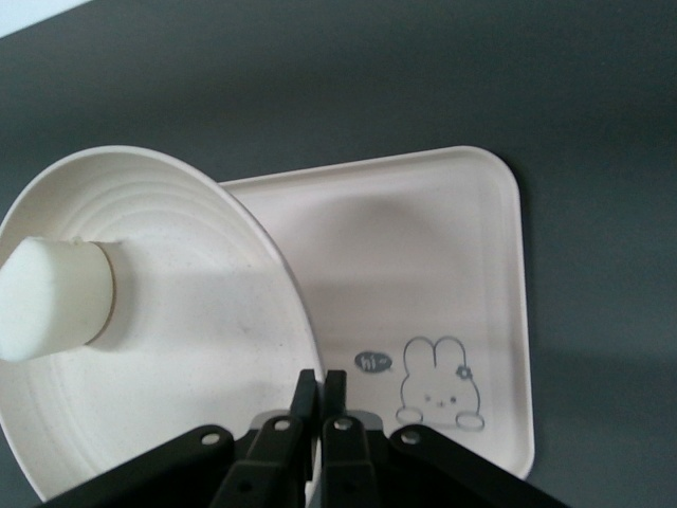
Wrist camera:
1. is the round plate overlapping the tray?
Yes, the plate covers part of the tray's left side.
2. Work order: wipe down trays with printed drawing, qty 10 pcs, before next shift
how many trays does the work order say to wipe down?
The work order says to wipe down 10 pcs.
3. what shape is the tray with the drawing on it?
rectangular with rounded corners
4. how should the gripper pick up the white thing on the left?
Grip it gently around its sides and lift it straight up, since it may be soft.
5. What's the camera depth reading for the little rabbit drawing at pixel (438, 393)? Tell me briefly.
Around 27 centimetres.
